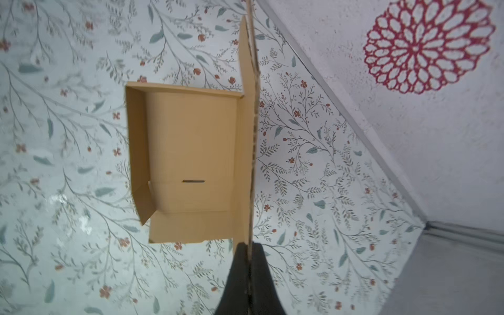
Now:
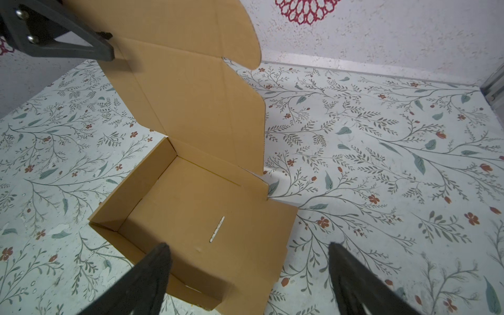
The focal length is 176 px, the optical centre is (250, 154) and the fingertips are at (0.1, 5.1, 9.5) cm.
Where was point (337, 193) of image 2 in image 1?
[281, 250]
